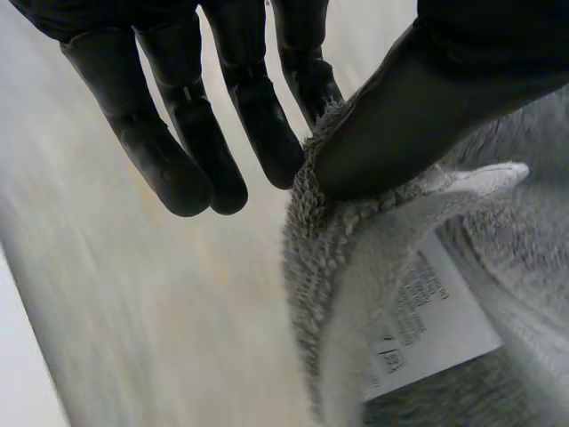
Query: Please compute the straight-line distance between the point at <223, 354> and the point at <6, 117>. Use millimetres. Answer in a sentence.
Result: A straight line from the point at <223, 354> to the point at <6, 117> would be 492 mm long.
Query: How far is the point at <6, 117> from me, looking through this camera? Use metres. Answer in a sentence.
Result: In camera coordinates, the point at <6, 117> has a depth of 0.535 m.
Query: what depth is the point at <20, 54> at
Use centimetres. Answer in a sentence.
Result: From the lens, the point at <20, 54> is about 54.9 cm away.
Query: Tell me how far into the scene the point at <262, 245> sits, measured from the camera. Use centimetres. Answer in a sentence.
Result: From where the picture was taken, the point at <262, 245> is about 53.6 cm away.
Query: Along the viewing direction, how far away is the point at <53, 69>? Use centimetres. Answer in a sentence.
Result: From where the picture was taken, the point at <53, 69> is about 55.1 cm away.
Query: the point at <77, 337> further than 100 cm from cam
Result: no
